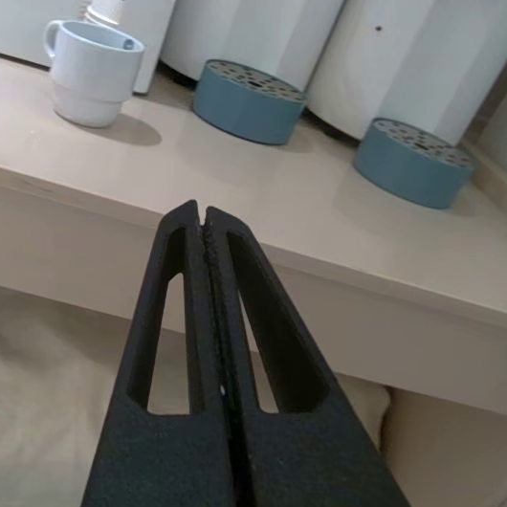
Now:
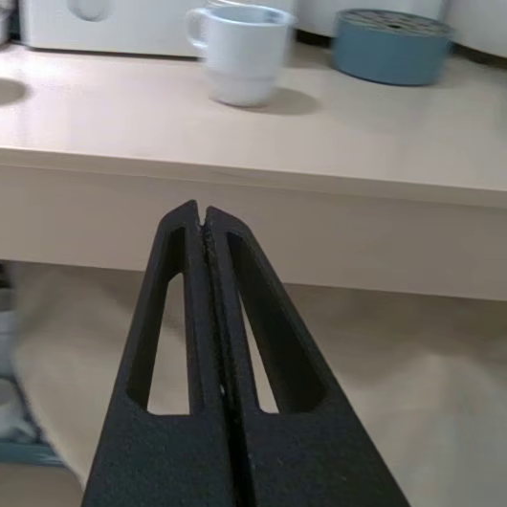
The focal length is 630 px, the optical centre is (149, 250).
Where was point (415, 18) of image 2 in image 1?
[278, 82]
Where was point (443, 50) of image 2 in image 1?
[296, 116]
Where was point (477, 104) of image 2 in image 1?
[312, 173]
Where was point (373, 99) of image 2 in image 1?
[216, 146]
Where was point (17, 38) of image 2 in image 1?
out of view
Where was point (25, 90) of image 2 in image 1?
out of view
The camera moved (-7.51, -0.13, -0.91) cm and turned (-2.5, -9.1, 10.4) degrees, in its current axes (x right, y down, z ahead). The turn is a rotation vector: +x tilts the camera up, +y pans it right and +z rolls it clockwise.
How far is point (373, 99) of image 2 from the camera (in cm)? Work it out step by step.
In image 1: (216, 146)
Lens distortion: small
Without the rotation = (216, 146) rotated by (2.5, 9.1, -10.4) degrees = (297, 94)
Disparity in x = 297 - 373 = -76 px
Pixels from centre = 297 - 149 = 148 px
Depth = (focal length · move right - pixels from centre · move ahead) / disparity = (630 · (-7.51) - 148 · (-0.91)) / (-76) = (-4731.3 - (-134.68)) / (-76) = -4596.62 / (-76) = 60.5 cm
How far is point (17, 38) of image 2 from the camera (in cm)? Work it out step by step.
In image 1: out of view, so can't triangulate
Estimated depth ≈ 68.3 cm
